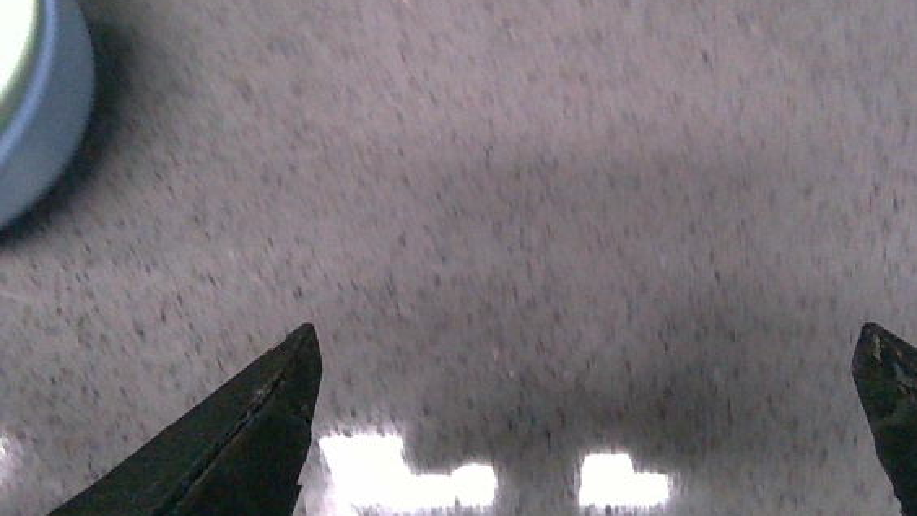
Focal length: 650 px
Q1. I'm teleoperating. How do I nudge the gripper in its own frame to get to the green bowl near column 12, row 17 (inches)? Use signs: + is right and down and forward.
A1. (-6.0, -0.9, 4.2)

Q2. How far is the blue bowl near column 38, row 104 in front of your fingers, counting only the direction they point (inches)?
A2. 3.9

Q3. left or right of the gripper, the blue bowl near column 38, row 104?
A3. left

